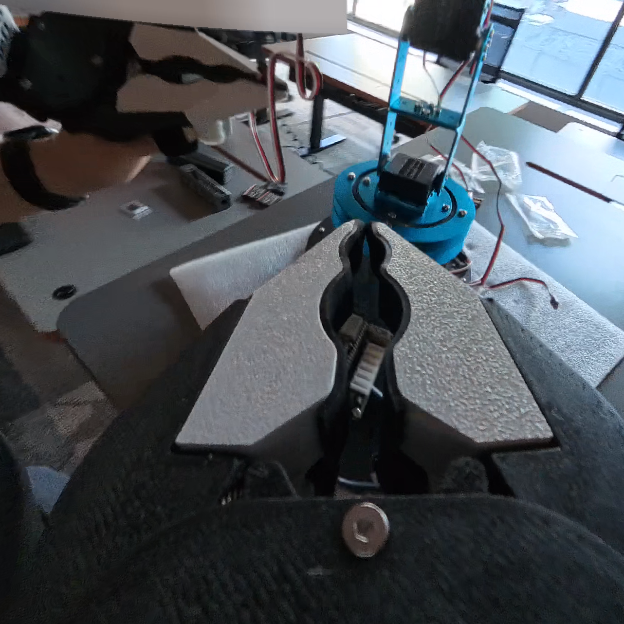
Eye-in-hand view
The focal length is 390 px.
the point at (51, 408) z distance from camera	140.7 cm
the point at (456, 466) observed depth	6.1 cm
farther of the point at (463, 214) and the point at (476, 198)	the point at (476, 198)
the point at (361, 165) depth estimate	33.7 cm
the point at (237, 407) z-depth	7.6 cm
the point at (613, 169) camera distance	54.2 cm
